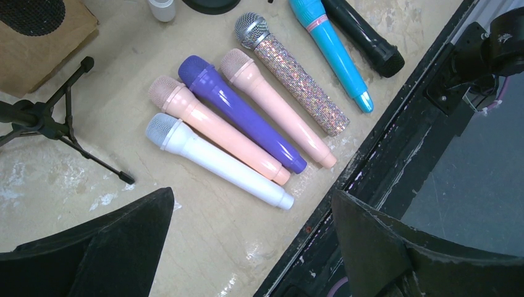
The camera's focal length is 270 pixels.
Gripper aimed at the glitter microphone located at <255, 37>, within 3 cm? (Y/N)
N
Does reaching the black microphone located at <380, 52> mean moving the hand left or right?
right
Can you confirm the jaws are lined up with the blue microphone located at <321, 27> to within 5 cm? (Y/N)
N
To get my fingers lined up with the purple microphone located at <201, 77>, which way and how far do I move sideways? I need it in centimetres. Digits only. Positive means right.
-8.0
Is the tripod stand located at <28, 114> still farther away than 5 cm along the line the tool tip is pointing? (Y/N)
Y
gripper to the tripod stand: go left or go right?
left
